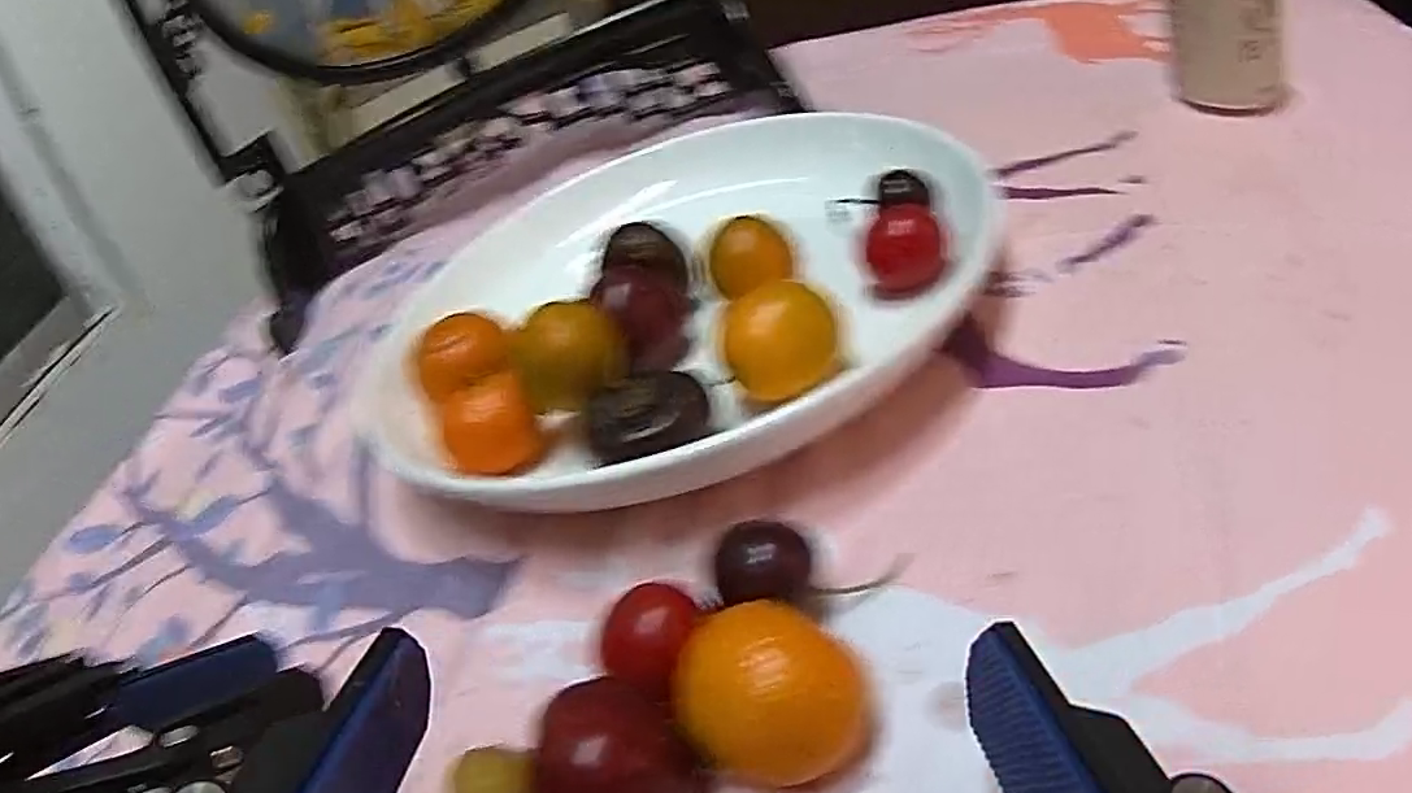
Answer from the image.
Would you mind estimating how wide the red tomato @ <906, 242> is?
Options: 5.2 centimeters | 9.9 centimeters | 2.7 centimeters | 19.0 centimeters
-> 2.7 centimeters
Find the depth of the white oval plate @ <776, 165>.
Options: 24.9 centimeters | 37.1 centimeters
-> 37.1 centimeters
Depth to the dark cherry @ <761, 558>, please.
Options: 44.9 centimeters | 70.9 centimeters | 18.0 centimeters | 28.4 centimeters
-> 18.0 centimeters
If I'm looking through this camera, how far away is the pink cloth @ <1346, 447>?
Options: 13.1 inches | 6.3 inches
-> 6.3 inches
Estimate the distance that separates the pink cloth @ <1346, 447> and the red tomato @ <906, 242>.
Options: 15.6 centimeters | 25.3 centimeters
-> 15.6 centimeters
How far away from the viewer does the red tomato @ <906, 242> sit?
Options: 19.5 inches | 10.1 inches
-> 10.1 inches
